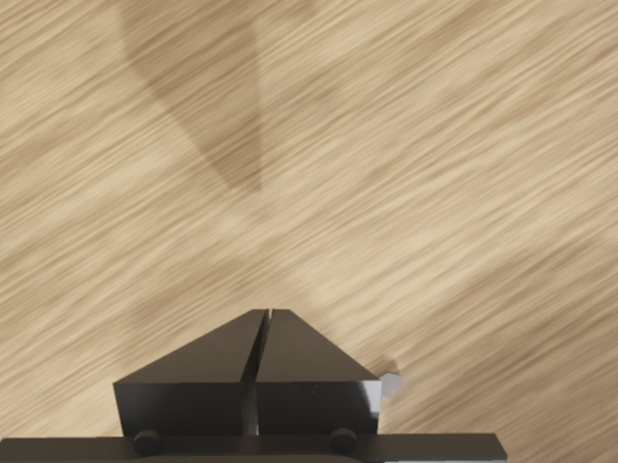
Let me know the depth of the spot at <374, 168>. Reply in plain English. Close to 0.150 metres.
How far does the spot at <135, 16> lie from the point of view of this shot? Reply in plain English. 0.158 metres.
Given 0.37 metres, is the spot at <4, 59> nearer the camera than that? Yes
I want to know how far the spot at <542, 347> is from the camera. Reply in plain English. Close to 0.143 metres.
